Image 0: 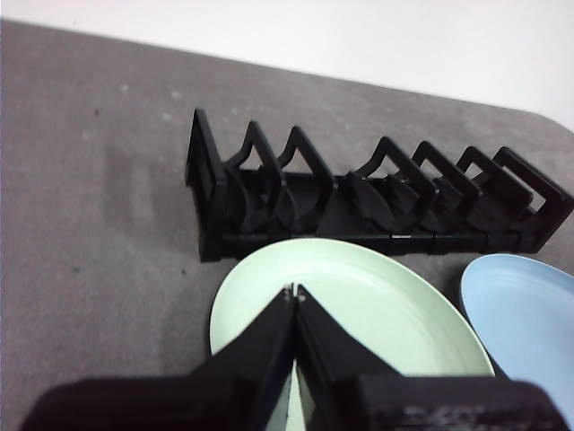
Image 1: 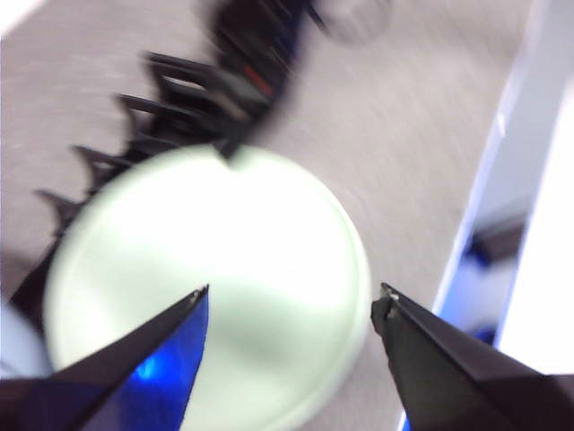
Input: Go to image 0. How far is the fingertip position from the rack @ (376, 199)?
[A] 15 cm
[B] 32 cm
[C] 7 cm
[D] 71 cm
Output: [B] 32 cm
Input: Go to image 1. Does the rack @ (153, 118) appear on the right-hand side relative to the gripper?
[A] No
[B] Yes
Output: [A] No
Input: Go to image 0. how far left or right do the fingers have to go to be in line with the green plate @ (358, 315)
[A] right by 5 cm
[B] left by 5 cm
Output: [A] right by 5 cm
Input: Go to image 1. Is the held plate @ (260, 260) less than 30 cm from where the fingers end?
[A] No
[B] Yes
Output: [B] Yes
